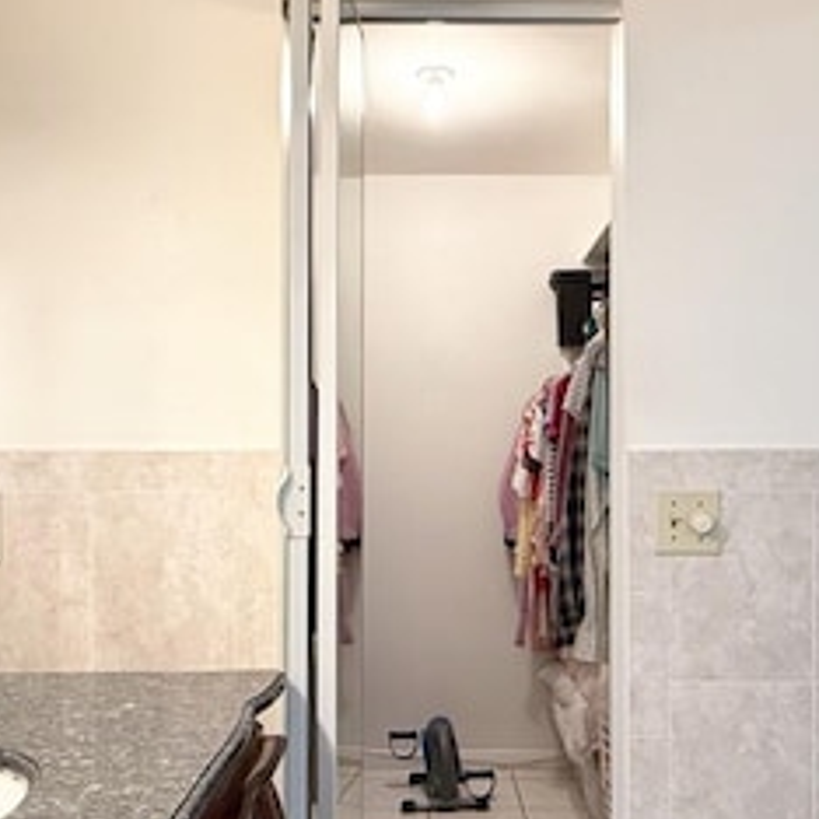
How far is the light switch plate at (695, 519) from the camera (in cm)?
150.6
